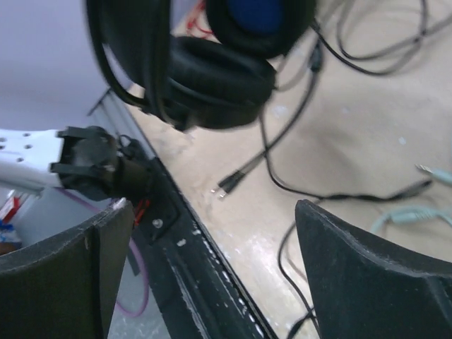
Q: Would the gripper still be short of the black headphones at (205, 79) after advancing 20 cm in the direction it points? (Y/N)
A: N
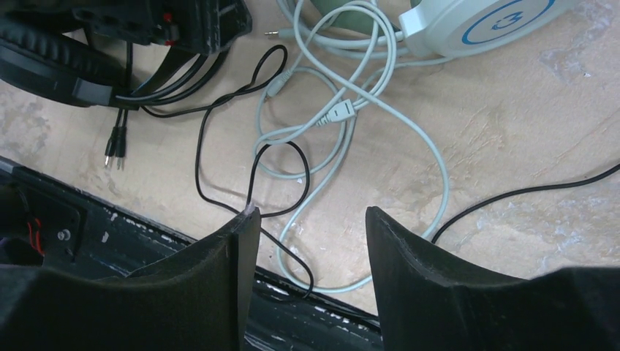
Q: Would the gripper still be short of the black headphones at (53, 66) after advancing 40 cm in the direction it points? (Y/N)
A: N
